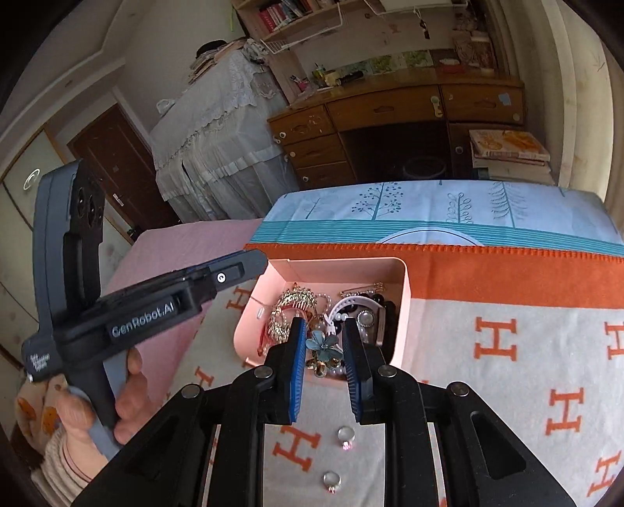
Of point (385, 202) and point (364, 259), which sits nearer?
point (364, 259)

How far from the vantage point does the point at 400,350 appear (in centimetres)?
19.5

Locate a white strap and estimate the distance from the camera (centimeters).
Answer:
(353, 300), 25.1 centimeters

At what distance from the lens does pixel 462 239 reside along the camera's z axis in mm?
266

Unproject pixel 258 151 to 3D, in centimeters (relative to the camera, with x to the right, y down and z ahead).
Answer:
(-35.7, -64.9, 118.3)

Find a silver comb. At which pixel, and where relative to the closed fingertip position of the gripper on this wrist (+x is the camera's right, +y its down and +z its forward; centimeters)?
[293,302], offset (-3.8, 0.6, 16.6)

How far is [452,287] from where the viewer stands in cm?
23.4

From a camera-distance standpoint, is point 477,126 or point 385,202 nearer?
point 385,202

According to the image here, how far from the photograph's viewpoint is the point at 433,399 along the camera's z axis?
63mm

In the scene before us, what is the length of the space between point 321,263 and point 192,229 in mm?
968

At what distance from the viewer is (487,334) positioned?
0.614ft

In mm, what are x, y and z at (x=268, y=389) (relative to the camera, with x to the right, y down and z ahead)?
(-19, 41, 73)

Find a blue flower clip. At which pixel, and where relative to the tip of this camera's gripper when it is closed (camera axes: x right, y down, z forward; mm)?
(324,345), offset (0, 34, 81)

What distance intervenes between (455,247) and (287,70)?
1465 mm

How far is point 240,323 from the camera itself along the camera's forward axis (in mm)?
262

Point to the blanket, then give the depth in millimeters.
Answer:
(507,351), 166 millimeters

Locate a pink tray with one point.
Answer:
[406, 304]

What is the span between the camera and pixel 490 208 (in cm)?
27.4

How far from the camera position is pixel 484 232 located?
25.6 centimetres

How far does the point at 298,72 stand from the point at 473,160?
3.977 ft

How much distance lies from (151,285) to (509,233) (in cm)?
35.4

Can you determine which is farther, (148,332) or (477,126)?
(477,126)
